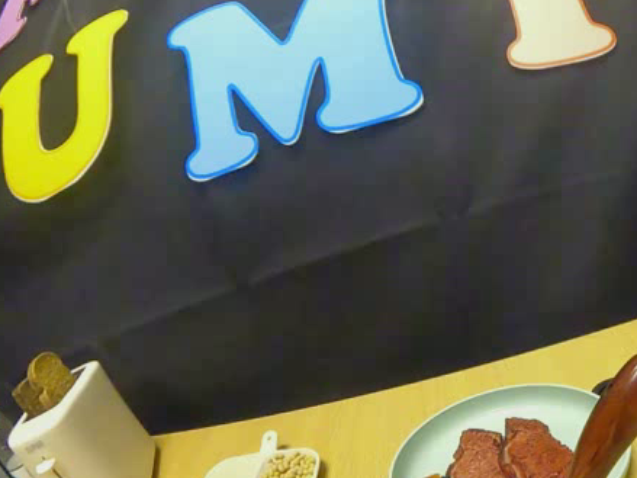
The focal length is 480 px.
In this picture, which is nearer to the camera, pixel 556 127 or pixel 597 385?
pixel 597 385

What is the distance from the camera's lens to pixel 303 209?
63.0 centimetres

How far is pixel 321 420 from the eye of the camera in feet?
1.696

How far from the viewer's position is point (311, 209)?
2.060 feet

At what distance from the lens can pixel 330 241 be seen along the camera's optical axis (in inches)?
24.64

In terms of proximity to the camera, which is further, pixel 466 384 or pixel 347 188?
pixel 347 188

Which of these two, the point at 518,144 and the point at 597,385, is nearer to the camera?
the point at 597,385

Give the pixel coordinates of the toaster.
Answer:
(83, 459)

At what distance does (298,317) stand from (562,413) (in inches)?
15.47

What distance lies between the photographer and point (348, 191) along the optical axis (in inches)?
24.26

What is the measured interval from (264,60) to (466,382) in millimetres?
549

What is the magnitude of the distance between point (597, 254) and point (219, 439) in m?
0.585

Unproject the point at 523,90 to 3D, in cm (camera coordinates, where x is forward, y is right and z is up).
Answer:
(55.6, 25.1, 23.2)

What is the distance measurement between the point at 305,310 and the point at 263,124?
11.34 inches

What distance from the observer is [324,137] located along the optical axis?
24.39 inches

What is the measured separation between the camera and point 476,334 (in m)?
0.590

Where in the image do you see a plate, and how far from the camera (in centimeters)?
(424, 445), 36.6 centimeters

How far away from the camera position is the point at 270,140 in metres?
0.634

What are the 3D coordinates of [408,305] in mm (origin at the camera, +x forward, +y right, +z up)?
(609, 119, -100)
